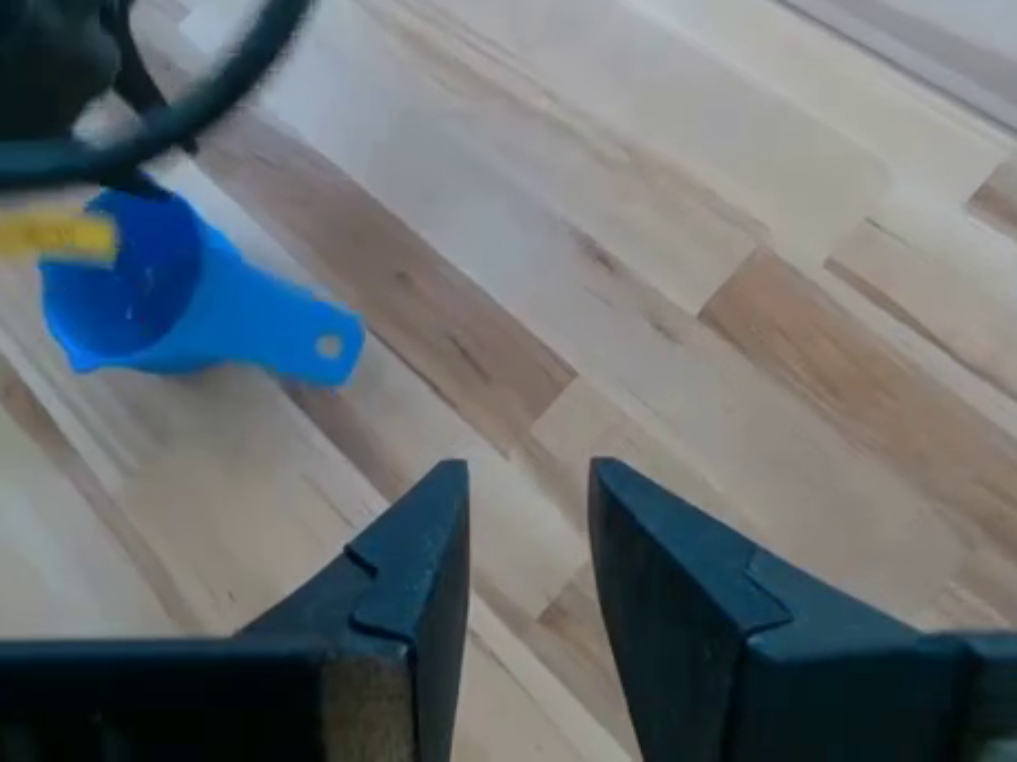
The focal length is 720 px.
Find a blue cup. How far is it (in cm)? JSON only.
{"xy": [116, 311], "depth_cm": 28.5}
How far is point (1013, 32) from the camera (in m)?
0.265
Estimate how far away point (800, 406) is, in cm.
25.6
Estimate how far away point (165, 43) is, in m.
0.368
